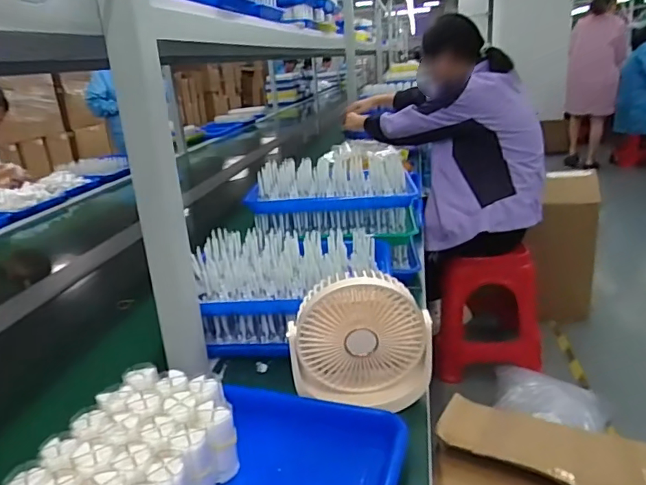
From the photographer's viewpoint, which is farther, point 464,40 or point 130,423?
point 464,40

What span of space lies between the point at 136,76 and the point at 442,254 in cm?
129.0

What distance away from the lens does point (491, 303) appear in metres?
1.648

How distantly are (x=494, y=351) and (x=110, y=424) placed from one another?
144.7 cm

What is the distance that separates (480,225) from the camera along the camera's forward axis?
1.513 meters

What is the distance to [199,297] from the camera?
0.709 meters

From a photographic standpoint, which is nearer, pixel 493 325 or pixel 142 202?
pixel 142 202

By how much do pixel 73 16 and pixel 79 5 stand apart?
0.016 m

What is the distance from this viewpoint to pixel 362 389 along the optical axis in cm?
60.2

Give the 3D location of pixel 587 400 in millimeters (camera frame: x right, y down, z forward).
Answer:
(743, 444, 1459)

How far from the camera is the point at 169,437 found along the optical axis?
0.460m

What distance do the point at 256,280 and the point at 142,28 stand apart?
0.353m

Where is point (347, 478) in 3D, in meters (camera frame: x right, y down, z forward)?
(0.025, 0.245, 0.526)

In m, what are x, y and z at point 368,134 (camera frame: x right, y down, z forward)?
(0.168, -0.402, 1.894)

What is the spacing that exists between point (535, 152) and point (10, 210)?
163.5 cm

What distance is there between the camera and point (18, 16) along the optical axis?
1.423 ft

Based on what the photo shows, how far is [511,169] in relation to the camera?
4.991ft

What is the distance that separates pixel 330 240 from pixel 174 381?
346mm

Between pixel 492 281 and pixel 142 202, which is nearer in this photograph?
pixel 142 202

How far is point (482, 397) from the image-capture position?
175.2 centimetres

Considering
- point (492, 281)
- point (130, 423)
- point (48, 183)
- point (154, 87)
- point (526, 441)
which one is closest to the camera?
point (130, 423)

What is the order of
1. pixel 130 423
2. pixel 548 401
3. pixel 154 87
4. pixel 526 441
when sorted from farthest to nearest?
pixel 548 401
pixel 526 441
pixel 154 87
pixel 130 423

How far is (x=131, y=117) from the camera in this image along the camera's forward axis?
54.9 cm
